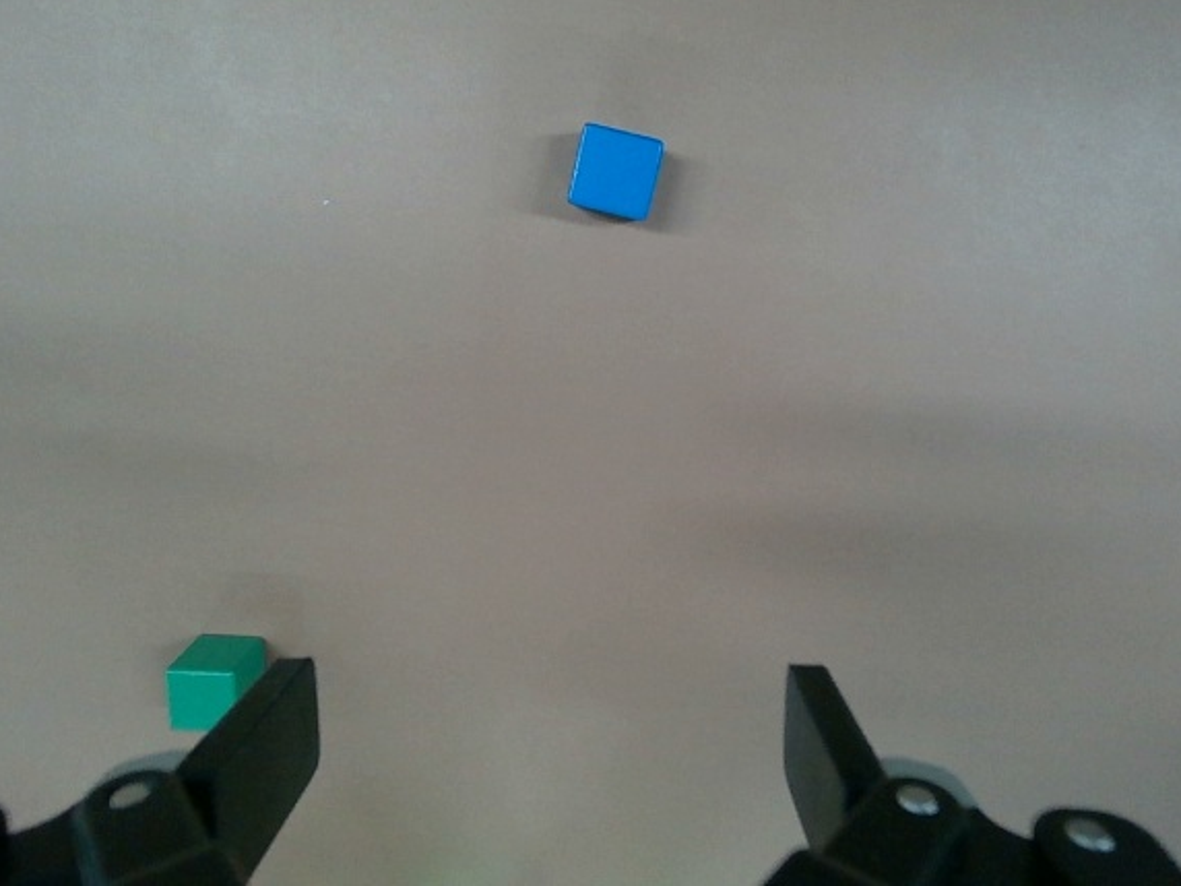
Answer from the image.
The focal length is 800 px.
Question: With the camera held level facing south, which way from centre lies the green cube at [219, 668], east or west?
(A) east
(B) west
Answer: A

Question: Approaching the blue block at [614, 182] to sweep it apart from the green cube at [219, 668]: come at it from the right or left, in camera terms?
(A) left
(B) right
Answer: A

